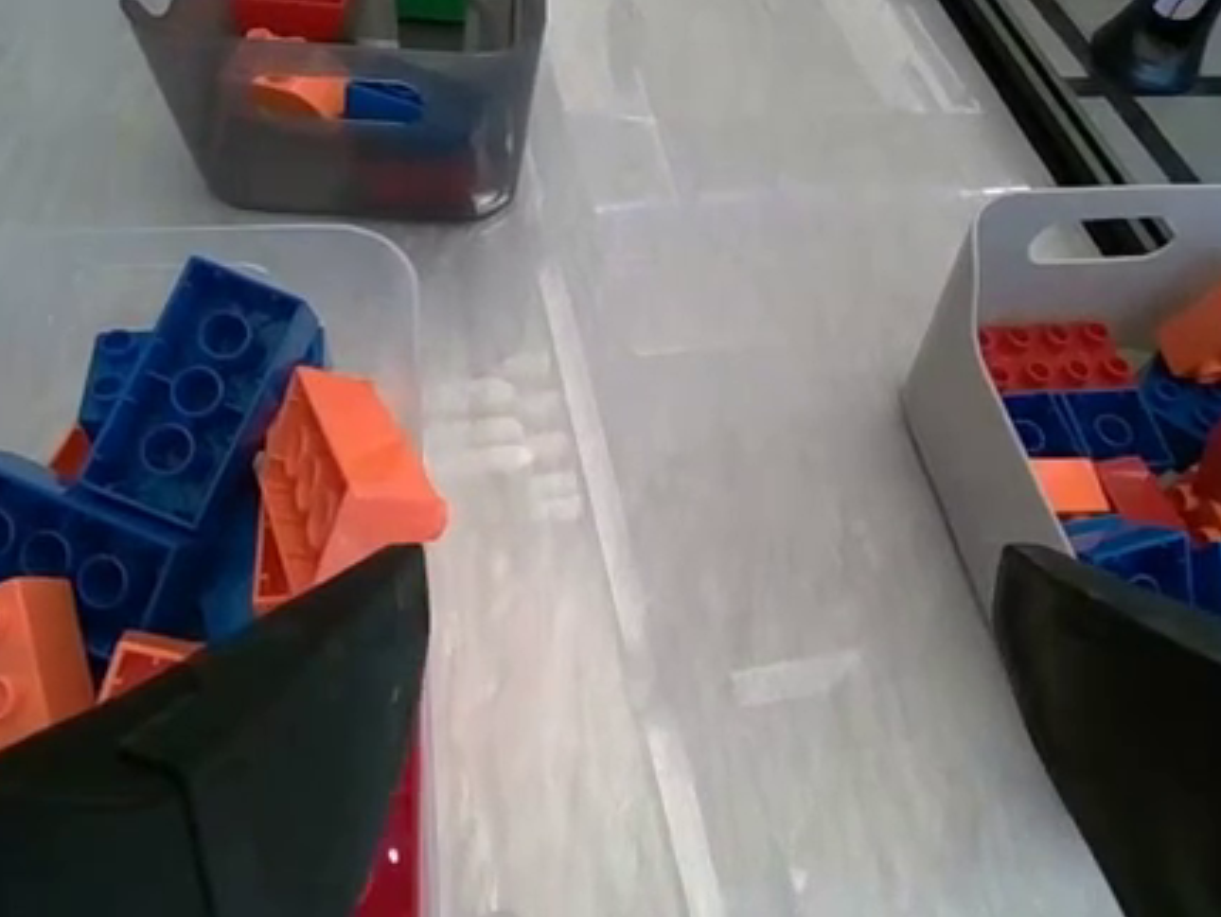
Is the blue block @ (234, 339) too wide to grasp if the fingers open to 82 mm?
no
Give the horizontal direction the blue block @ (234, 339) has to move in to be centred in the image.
right
